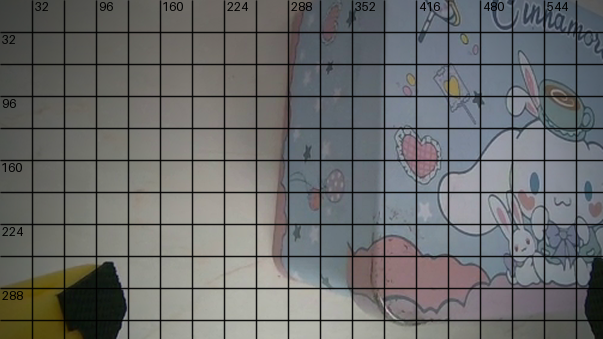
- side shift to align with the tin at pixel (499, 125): 53 mm to the right.
